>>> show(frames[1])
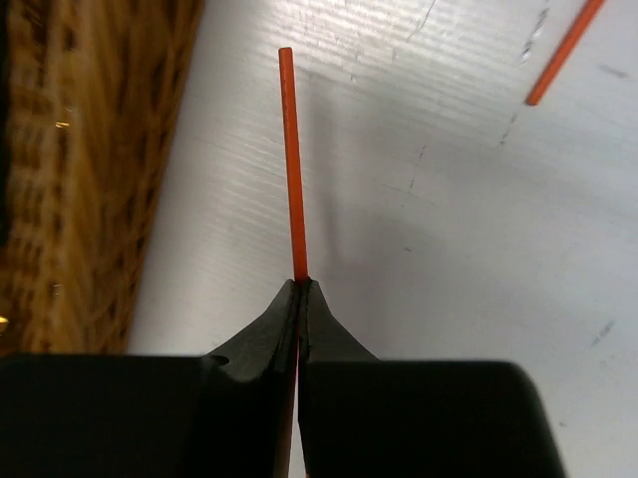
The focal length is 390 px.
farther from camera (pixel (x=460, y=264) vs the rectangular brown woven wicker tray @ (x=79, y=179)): Pixel (x=460, y=264).
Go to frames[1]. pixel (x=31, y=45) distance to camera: 15.4 cm.
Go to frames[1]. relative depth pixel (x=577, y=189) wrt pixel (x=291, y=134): 2.2 cm.
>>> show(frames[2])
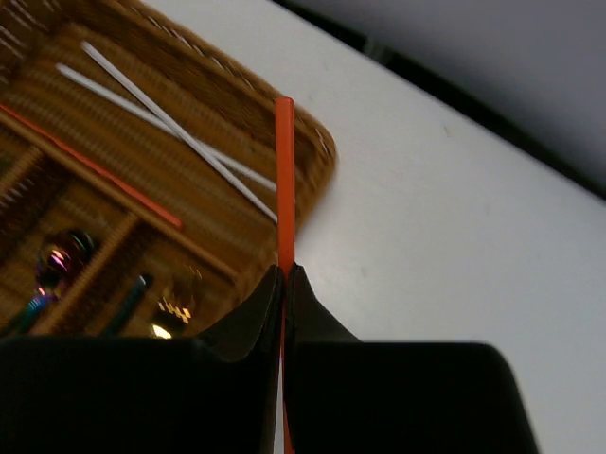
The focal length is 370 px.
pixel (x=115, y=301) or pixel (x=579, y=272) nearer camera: Pixel (x=115, y=301).
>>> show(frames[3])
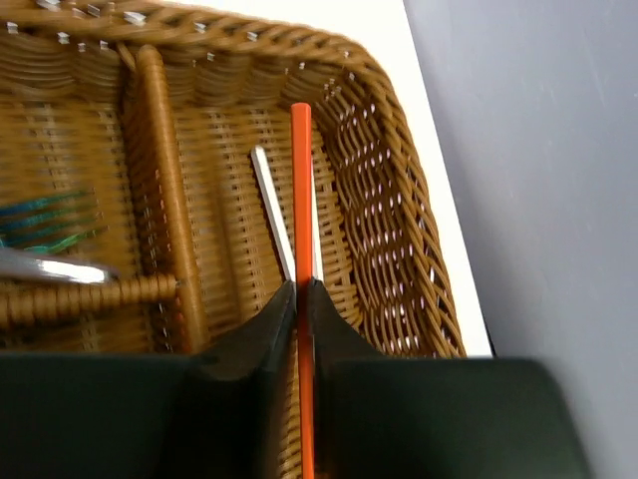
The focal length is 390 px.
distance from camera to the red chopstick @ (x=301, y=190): 13.0 cm.
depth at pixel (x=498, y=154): 29.4 cm.
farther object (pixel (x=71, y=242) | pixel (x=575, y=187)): Pixel (x=575, y=187).
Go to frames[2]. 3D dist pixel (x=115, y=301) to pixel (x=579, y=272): 40.4 cm.
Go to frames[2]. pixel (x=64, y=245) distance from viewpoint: 26.8 cm.
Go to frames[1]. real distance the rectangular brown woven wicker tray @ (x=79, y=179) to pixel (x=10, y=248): 11.0 cm.
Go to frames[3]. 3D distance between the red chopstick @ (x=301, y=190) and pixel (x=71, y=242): 10.5 cm.
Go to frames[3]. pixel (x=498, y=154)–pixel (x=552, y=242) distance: 7.6 cm.
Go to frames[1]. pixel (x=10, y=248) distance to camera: 18.8 cm.
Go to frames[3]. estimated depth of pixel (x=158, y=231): 14.9 cm.
